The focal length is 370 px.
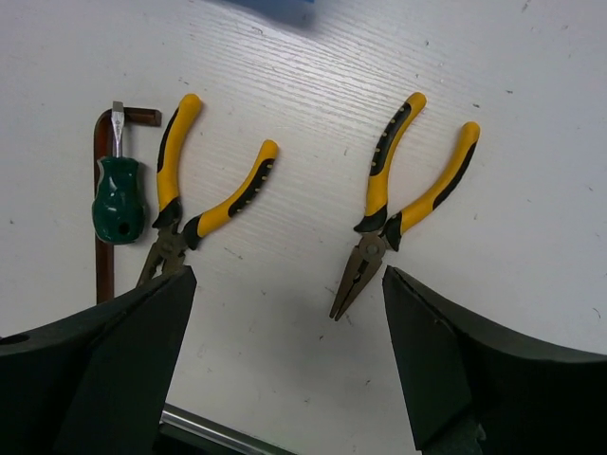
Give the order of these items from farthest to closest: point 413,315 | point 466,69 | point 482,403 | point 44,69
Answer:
point 44,69, point 466,69, point 413,315, point 482,403

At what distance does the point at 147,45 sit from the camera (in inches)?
9.95

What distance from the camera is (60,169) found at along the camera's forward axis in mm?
275

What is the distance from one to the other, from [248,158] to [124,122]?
3.55 inches

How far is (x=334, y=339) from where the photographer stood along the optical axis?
281mm

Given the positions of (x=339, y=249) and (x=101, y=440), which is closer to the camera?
(x=101, y=440)

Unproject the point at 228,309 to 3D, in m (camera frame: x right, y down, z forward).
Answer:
(-0.058, 0.058, 0.285)

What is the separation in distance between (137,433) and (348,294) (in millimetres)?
181

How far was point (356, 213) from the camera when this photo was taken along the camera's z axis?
26.2cm

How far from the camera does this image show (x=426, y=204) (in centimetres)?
24.3

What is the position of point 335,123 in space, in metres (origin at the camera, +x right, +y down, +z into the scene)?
(0.021, -0.074, 0.252)

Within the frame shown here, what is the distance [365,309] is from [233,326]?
102 millimetres

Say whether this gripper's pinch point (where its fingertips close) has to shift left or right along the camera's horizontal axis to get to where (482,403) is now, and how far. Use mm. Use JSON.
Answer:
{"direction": "right", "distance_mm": 40}

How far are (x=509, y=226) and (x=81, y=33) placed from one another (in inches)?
12.82

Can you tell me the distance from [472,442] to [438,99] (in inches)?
8.62

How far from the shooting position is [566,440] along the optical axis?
53mm

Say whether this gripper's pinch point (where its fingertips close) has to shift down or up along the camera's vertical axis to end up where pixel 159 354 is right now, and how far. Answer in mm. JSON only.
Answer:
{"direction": "down", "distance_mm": 22}

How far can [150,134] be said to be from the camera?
264 mm

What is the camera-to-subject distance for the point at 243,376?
29.5cm

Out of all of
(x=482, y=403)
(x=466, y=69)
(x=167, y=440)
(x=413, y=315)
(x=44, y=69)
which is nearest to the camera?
(x=482, y=403)

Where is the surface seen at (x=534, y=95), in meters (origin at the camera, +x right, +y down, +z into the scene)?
(0.149, -0.089, 0.237)

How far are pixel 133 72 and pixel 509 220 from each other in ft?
0.92

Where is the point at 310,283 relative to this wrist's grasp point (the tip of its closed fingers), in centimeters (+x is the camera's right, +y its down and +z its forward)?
(1.1, 2.1, 12.5)

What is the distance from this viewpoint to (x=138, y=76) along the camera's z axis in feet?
0.84

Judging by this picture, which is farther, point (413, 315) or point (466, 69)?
point (466, 69)

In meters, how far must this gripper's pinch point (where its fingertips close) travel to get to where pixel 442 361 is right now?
0.07

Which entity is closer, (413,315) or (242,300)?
(413,315)
